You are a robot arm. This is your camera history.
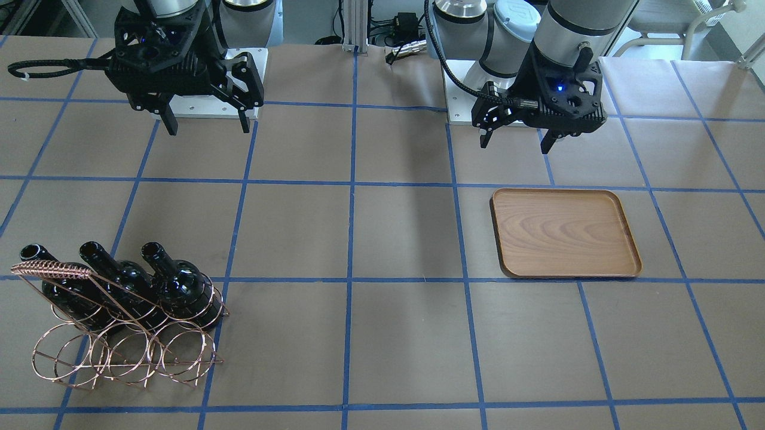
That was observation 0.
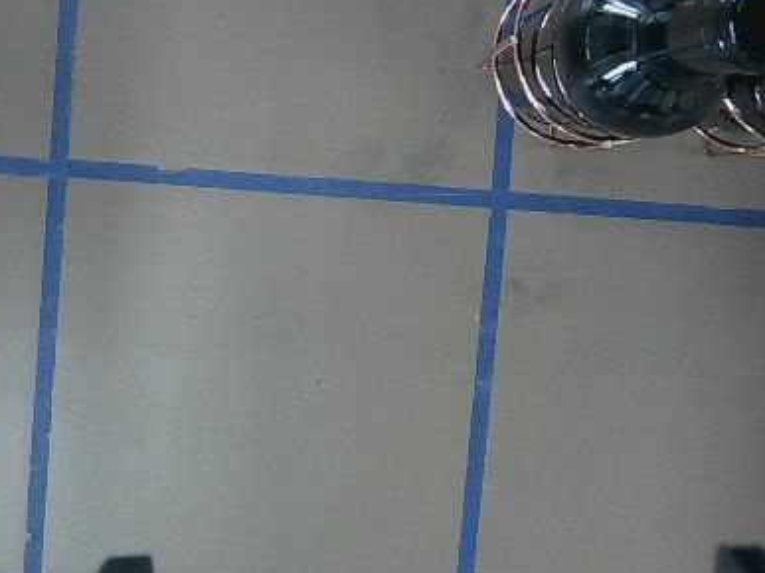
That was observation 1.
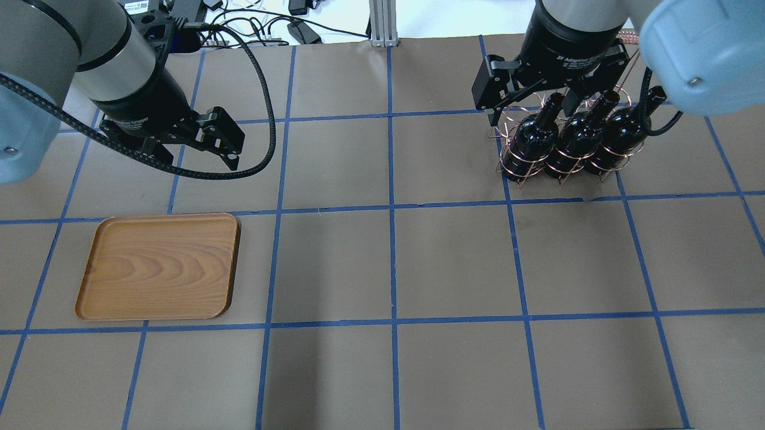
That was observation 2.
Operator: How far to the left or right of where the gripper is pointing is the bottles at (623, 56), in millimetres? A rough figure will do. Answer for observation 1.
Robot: Right by 82 millimeters
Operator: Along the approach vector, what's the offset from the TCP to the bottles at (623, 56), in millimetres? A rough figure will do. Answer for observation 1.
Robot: 180 millimeters
